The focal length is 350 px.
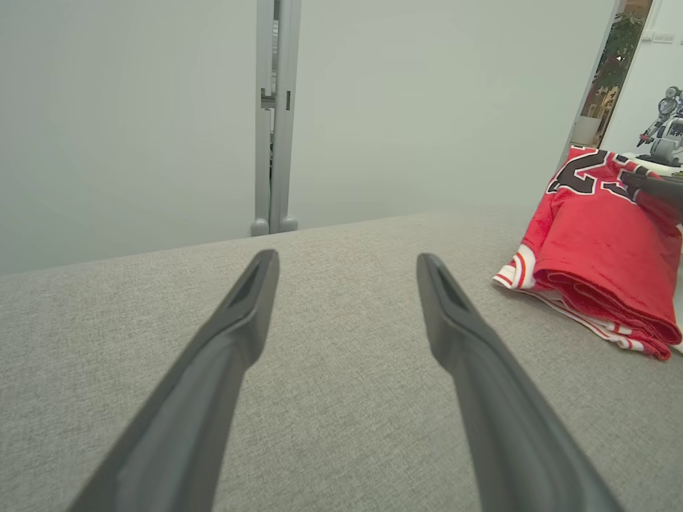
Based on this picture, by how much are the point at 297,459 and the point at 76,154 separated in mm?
590

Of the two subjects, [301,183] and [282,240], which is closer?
[282,240]

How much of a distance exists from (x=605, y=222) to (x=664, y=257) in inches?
2.32

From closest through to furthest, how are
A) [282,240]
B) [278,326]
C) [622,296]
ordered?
1. [278,326]
2. [622,296]
3. [282,240]

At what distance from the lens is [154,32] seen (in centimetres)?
50.4

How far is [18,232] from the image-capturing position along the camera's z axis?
0.527 metres

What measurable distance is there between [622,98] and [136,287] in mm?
4677

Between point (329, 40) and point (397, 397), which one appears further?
point (329, 40)

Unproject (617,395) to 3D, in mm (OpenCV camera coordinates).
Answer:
(186, 94, 233)

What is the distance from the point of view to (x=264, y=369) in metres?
0.210

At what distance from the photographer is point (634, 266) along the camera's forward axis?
305mm

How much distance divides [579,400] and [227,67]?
0.649m

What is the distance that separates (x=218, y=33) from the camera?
547mm

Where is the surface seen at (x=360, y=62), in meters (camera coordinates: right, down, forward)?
(0.038, -0.394, 0.690)

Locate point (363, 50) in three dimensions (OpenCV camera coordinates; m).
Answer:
(0.045, -0.416, 0.682)

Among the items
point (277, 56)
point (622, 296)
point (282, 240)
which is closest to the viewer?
point (622, 296)

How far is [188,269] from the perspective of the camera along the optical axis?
303 millimetres

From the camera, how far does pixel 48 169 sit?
0.512m

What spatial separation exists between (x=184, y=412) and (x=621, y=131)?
4.681 m

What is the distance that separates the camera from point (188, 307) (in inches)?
9.97

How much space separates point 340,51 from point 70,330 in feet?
2.146

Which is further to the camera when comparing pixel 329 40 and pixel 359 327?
pixel 329 40

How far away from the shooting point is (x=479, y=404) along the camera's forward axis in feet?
0.216
